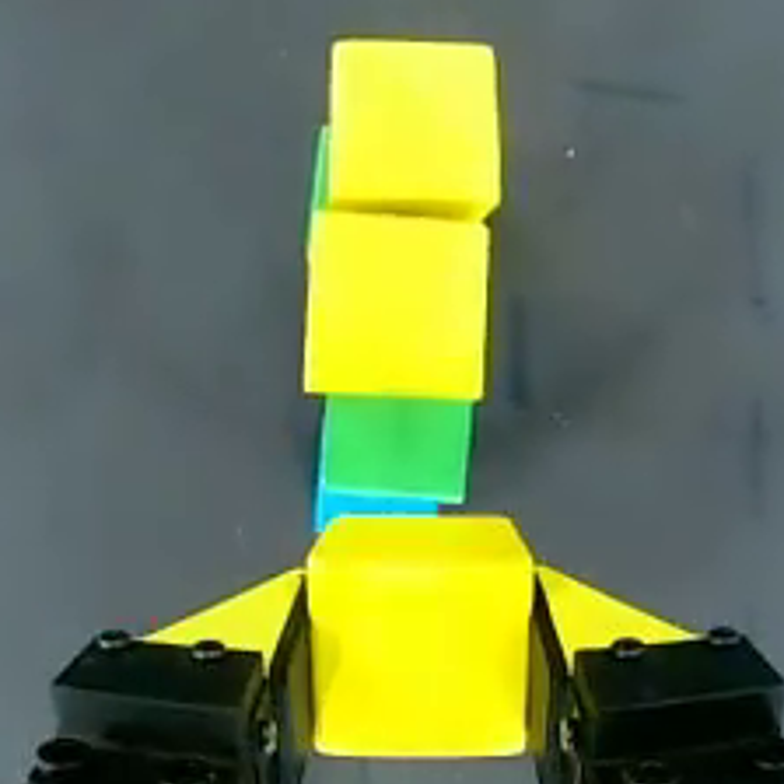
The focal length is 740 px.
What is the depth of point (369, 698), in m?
0.09
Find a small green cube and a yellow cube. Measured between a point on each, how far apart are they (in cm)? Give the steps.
Small green cube: at (397, 449), depth ≈ 15.0 cm
Yellow cube: at (411, 106), depth ≈ 12.7 cm
Offset across the image ≈ 6.5 cm
Depth offset = 15.0 − 12.7 = 2.3 cm
Straight-line distance = √(offset across the image² + depth offset²) = √(6.5² + 2.3²) = 6.9 cm
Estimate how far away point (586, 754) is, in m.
0.07
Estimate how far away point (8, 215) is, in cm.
19.7
